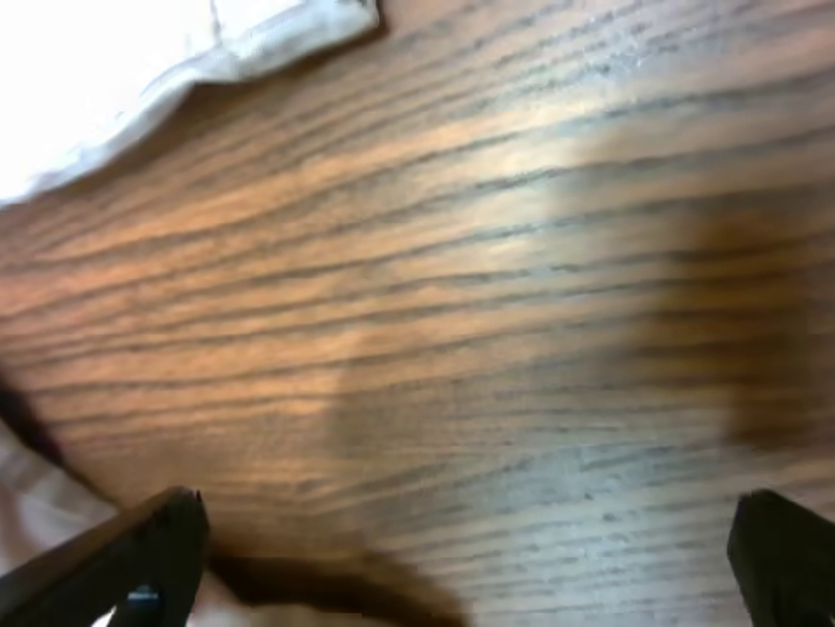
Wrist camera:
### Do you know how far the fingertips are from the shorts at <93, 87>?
I'd put it at 12.9 centimeters.

